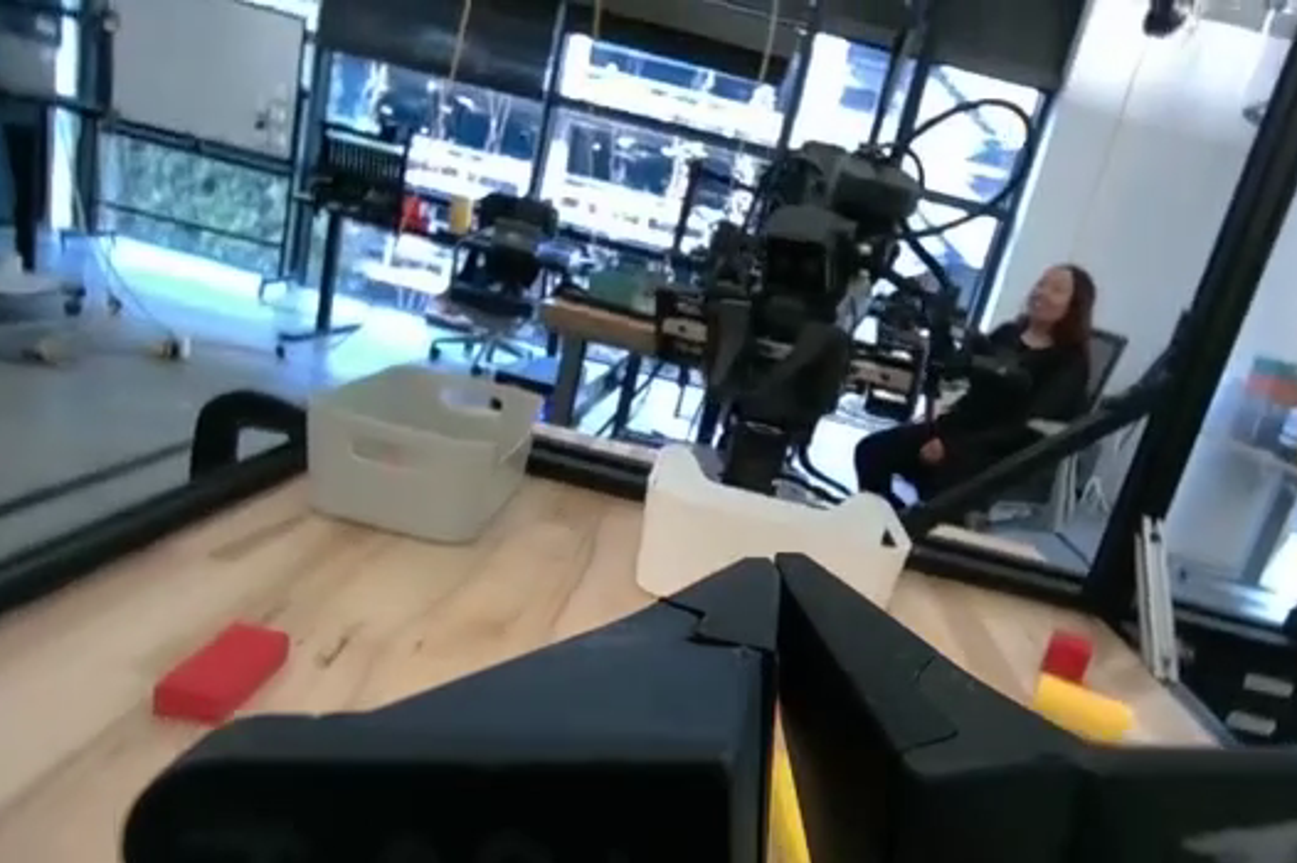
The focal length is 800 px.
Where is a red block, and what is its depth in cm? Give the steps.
Position in the image: (208, 686)
Edge pixels: (174, 716), (272, 630)
Size in the image = sqrt((272 - 174)**2 + (716 - 630)**2) = 130 px
Physical size ~ 6.1 cm
Depth = focal length * physical size / size in the image = 800 * 6.1 / 130 = 37.5 cm
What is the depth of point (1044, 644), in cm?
68.6
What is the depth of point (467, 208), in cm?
406.1
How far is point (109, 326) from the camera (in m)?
3.811
